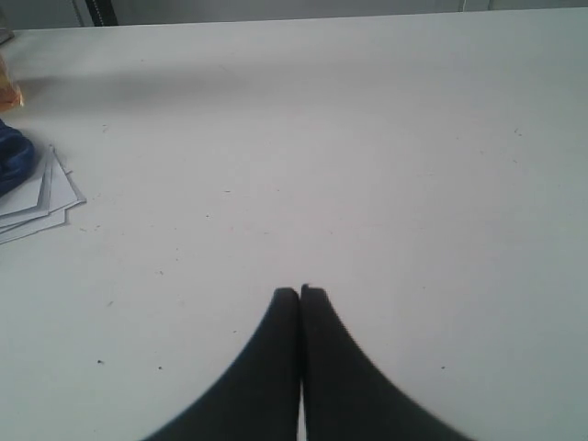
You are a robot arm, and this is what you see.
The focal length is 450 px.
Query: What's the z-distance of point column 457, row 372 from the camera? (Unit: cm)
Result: Approx. 23 cm.
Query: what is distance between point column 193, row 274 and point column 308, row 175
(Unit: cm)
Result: Approx. 13 cm.
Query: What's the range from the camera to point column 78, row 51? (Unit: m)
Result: Approx. 0.62 m.
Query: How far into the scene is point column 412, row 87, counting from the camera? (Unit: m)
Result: Approx. 0.49 m.
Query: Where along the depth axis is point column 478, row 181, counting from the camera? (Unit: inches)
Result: Approx. 14 in.
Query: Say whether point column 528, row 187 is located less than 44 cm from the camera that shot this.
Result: Yep.
